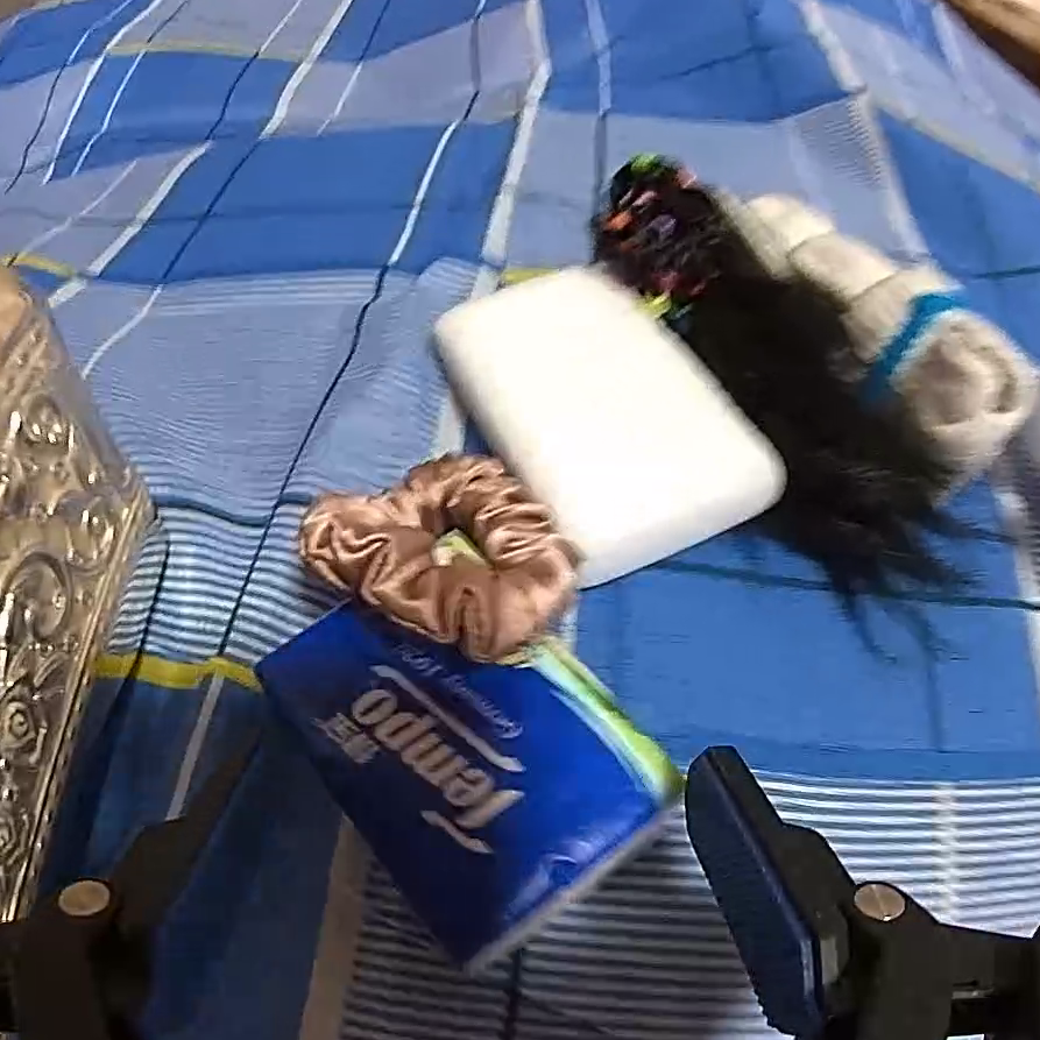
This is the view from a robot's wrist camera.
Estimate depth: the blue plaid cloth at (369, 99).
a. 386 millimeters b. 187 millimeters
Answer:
a. 386 millimeters
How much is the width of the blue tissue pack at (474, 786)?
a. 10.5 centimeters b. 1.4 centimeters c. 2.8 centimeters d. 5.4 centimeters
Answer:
d. 5.4 centimeters
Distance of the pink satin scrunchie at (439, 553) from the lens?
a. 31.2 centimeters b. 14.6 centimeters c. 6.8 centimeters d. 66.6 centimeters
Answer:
b. 14.6 centimeters
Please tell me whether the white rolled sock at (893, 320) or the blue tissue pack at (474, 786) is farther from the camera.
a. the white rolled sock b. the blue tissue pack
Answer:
a. the white rolled sock
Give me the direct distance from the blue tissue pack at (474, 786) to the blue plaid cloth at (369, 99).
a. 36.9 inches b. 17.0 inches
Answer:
b. 17.0 inches
